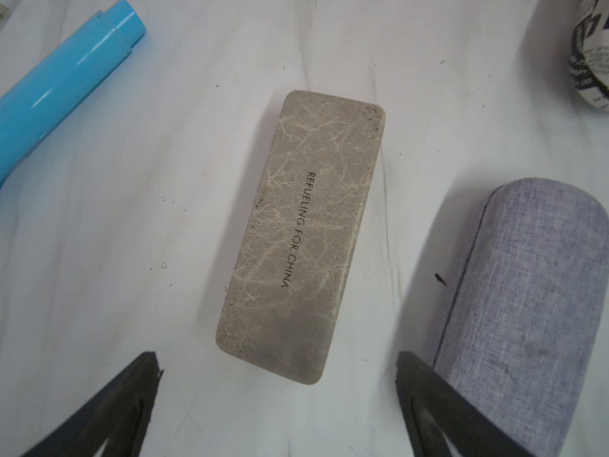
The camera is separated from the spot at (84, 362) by 18.0 cm.
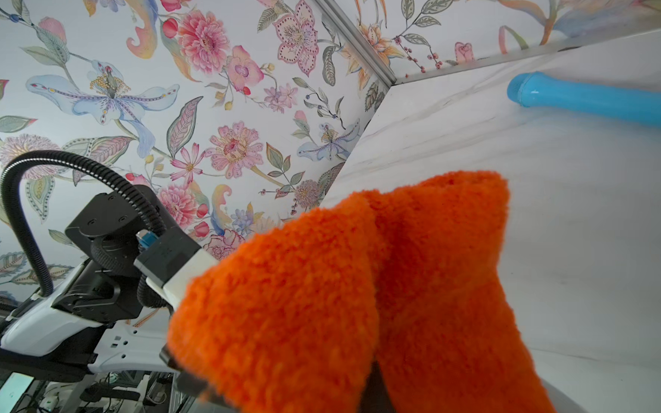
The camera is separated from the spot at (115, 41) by 54.7 cm.
